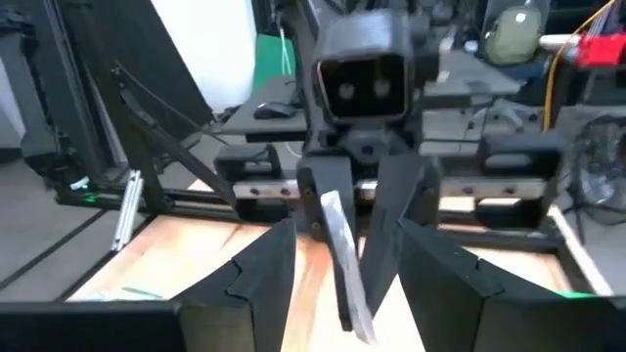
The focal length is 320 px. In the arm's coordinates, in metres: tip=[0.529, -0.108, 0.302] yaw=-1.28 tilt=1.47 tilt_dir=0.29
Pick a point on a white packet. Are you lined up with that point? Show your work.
White packet: pixel (339, 231)
Going straight down, the gripper lands at: (351, 282)
Error right in the image ~ -0.003 m
Error up in the image ~ 0.022 m
Image right, in the arm's axes = (cos(yaw), sin(yaw)) = (cos(-1.28), sin(-1.28)) = (0.287, -0.958)
Image up, in the arm's axes = (-sin(yaw), cos(yaw)) = (0.958, 0.287)
Move = error right * image right + error up * image up = -0.003 * (0.287, -0.958) + 0.022 * (0.958, 0.287) = (0.020, 0.009) m
New position = tip + move = (0.529, -0.108) + (0.020, 0.009) = (0.549, -0.099) m
Distance to move = sqrt(0.020**2 + 0.009**2) = 0.022 m
Lined up (within 0.02 m)? 0.022 >= 0.02, so no
